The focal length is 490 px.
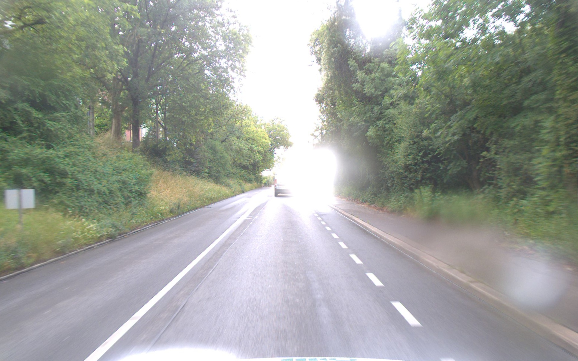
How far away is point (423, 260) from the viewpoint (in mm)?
9204

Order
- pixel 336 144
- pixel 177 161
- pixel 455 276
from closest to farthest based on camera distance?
pixel 455 276
pixel 336 144
pixel 177 161

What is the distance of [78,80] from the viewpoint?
19.4 meters

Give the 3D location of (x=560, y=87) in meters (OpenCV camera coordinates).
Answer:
(5.06, -1.63, 9.21)

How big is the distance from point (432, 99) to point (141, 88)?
53.3 feet

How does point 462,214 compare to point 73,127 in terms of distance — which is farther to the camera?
point 73,127

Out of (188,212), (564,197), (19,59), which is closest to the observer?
(564,197)

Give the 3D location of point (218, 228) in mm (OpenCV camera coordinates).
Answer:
(-2505, 1598, 16076)

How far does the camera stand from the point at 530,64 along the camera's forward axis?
12.8 m

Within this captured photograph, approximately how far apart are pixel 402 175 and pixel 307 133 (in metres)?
31.6

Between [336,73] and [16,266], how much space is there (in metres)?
19.9

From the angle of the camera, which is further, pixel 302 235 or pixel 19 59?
pixel 19 59

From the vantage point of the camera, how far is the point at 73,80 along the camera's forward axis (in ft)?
58.3

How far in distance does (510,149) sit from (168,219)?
46.5 feet

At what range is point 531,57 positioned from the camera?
10781 mm

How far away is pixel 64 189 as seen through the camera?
13775mm

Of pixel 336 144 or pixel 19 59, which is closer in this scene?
pixel 19 59

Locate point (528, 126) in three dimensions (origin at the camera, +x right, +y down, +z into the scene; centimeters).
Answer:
(544, -113, 1125)

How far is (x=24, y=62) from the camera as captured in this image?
16.6 meters

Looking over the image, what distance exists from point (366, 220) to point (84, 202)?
9.19m

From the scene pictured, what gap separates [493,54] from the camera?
463 inches

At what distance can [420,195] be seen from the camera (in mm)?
17126

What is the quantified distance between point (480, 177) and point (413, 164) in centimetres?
259
